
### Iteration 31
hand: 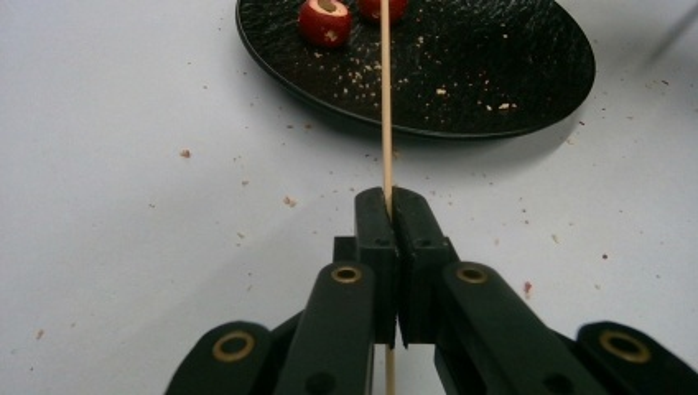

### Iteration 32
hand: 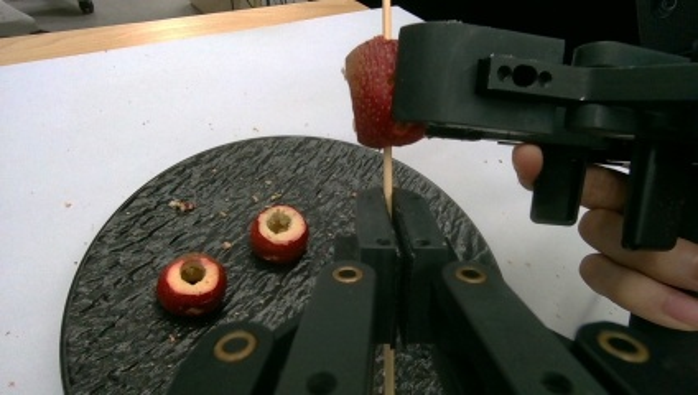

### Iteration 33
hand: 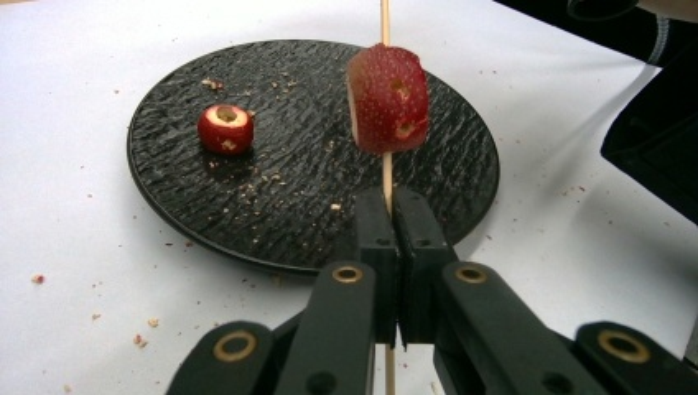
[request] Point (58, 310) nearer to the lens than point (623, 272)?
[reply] yep
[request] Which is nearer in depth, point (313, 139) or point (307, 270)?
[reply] Closer: point (307, 270)
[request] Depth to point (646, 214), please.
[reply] Roughly 8.9 inches.
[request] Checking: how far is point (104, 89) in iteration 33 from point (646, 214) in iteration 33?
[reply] Approximately 14.5 inches.
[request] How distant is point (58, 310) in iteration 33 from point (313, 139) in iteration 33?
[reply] I get 5.8 inches.
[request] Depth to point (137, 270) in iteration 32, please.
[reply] Close to 6.6 inches.
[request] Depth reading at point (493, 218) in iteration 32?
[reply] 10.3 inches or so.
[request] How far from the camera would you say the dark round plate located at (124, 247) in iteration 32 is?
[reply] I'd say 6.8 inches.
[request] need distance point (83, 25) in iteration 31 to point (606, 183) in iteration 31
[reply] Looks like 12.0 inches.
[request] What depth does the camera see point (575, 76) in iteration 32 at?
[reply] Looks like 3.4 inches.
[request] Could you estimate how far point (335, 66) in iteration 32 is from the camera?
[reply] About 14.7 inches from the camera.
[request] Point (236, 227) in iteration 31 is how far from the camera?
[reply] That's 5.6 inches.
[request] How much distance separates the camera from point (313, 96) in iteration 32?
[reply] Looks like 13.0 inches.
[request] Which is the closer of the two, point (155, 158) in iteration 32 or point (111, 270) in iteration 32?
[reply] Point (111, 270) in iteration 32, it seems.
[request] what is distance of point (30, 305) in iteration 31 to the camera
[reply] Estimated at 4.7 inches.
